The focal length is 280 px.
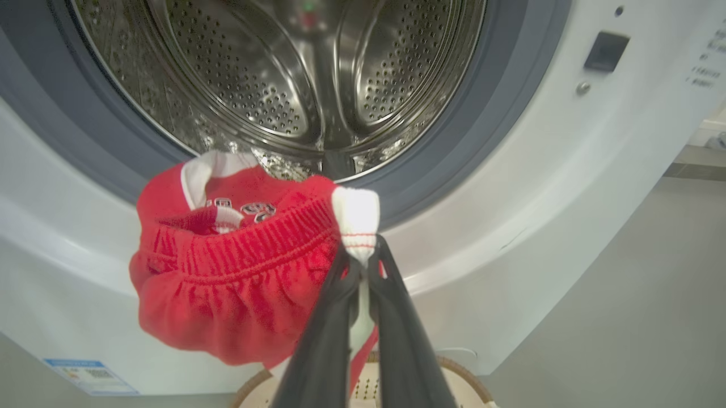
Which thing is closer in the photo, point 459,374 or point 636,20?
point 636,20

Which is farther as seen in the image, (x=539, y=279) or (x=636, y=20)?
(x=539, y=279)

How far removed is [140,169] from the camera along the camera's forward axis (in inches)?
7.95

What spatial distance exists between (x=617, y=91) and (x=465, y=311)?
234 millimetres

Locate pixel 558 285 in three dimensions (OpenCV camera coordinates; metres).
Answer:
(0.207, 0.072, 0.293)

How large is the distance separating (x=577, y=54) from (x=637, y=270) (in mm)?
850

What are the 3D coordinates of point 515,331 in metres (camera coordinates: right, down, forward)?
(0.192, 0.145, 0.352)

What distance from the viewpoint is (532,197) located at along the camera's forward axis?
226mm

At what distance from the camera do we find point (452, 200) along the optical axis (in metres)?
0.231

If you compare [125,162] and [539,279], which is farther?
[539,279]

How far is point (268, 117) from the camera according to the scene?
52.7cm

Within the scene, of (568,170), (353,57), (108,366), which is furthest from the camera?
(353,57)

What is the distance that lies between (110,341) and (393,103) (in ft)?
1.763

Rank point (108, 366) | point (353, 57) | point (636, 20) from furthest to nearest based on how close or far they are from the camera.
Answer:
point (353, 57) → point (108, 366) → point (636, 20)

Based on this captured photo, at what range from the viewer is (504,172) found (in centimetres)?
21.6

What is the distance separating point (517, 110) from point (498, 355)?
14.07 inches

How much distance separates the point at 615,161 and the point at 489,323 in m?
0.215

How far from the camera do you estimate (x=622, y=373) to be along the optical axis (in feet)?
1.623

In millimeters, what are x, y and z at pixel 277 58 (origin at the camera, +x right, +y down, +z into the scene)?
(-150, -273, 465)

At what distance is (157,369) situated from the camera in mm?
326

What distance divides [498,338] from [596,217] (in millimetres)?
204

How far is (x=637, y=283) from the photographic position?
2.240 feet

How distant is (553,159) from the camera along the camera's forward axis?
0.690 ft
